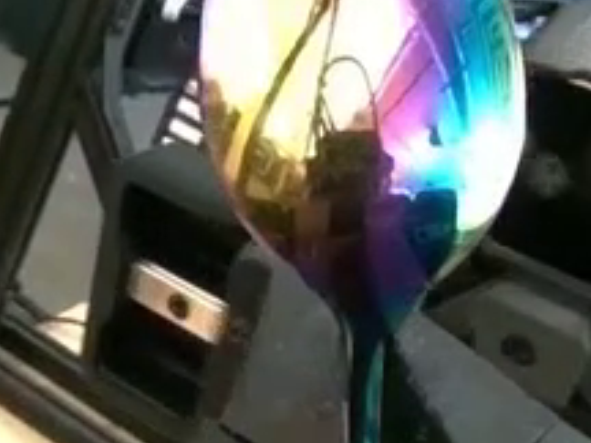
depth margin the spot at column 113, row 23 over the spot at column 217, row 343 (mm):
360
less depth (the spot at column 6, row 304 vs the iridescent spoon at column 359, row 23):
iridescent spoon at column 359, row 23
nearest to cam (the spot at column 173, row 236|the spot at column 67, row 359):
spot at column 173, row 236
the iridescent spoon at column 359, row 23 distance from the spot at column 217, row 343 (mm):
104
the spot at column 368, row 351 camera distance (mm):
96
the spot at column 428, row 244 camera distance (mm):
92
